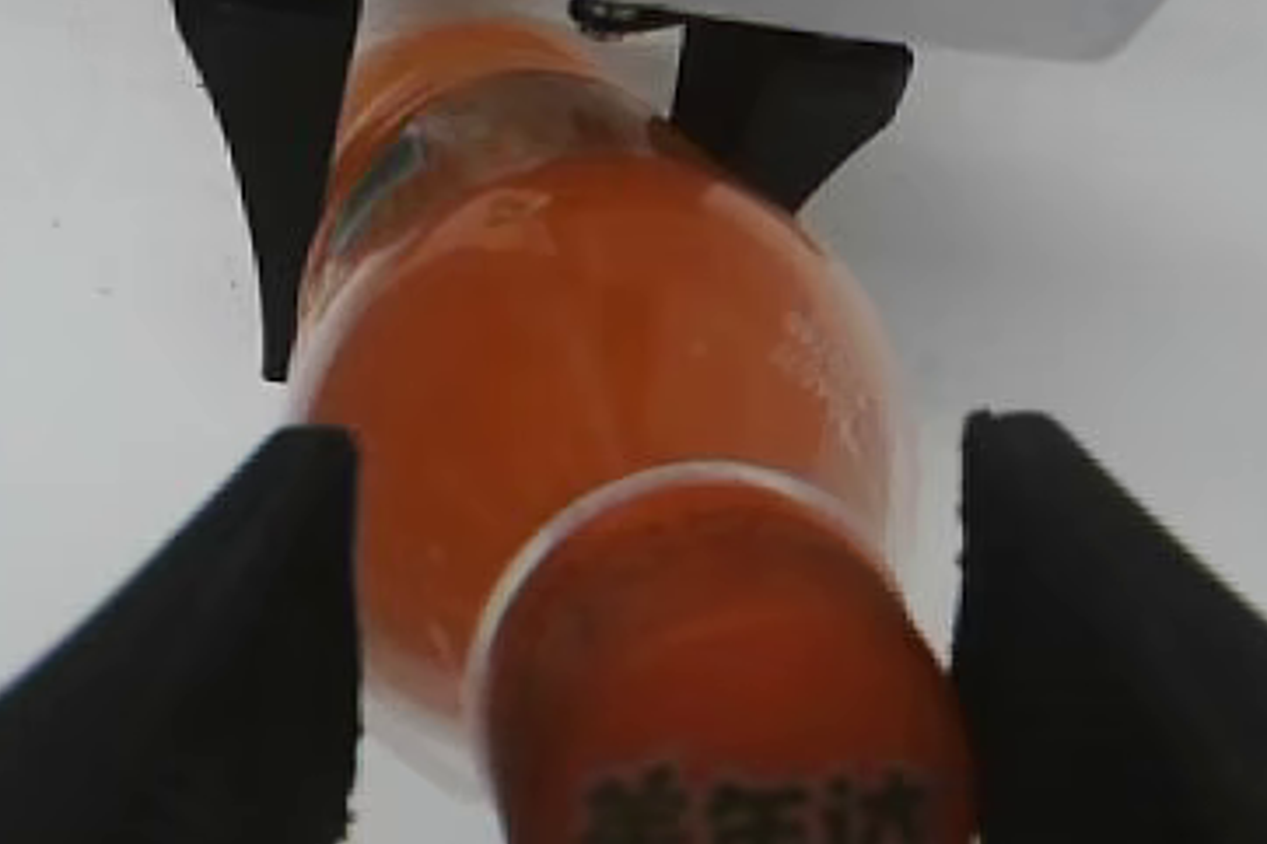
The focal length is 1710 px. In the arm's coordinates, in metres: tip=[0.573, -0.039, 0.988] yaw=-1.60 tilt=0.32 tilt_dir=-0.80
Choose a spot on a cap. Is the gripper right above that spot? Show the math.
Cap: pixel (722, 803)
Going straight down, the gripper lands at: (670, 555)
Error right in the image ≈ -0.002 m
Error up in the image ≈ -0.007 m
Image right, in the arm's axes = (cos(yaw), sin(yaw)) = (cos(-1.60), sin(-1.60)) = (-0.029, -1.000)
Image up, in the arm's axes = (-sin(yaw), cos(yaw)) = (1.000, -0.029)
Move = error right * image right + error up * image up = -0.002 * (-0.029, -1.000) + (-0.007) * (1.000, -0.029) = (-0.007, 0.002) m
New position = tip + move = (0.573, -0.039) + (-0.007, 0.002) = (0.566, -0.037) m
Length of the move = sqrt((-0.007)^2 + 0.002^2) = 0.007 m
Lined up (within 0.02 m)? 0.007 < 0.02, so yes
